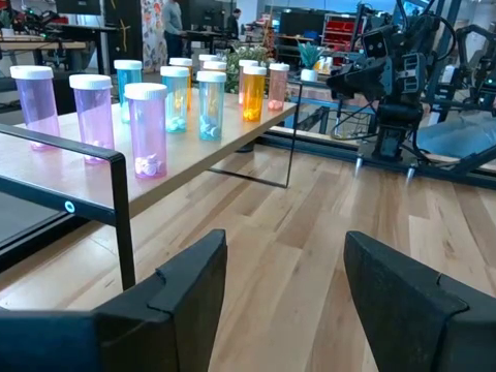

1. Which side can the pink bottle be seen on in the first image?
left
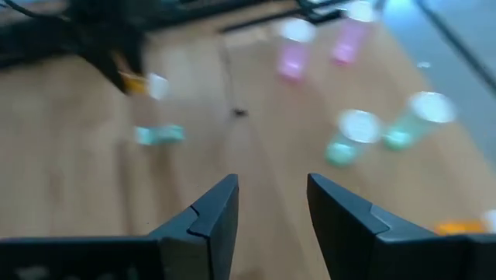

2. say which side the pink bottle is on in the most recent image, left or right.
right
